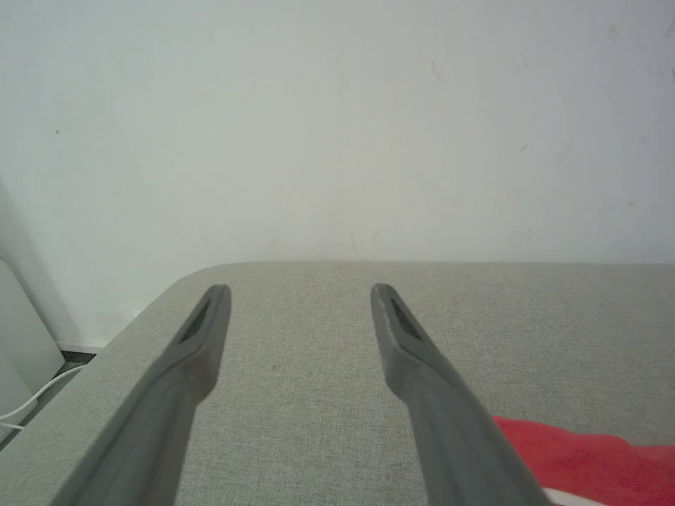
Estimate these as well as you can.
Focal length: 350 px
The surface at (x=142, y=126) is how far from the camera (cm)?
54.4 cm
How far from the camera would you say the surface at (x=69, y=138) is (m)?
0.571 m
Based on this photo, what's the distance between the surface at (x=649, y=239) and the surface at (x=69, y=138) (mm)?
969 mm
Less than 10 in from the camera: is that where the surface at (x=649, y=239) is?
no
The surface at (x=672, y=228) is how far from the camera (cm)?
51.3 cm
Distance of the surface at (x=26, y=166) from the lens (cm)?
61.0 cm
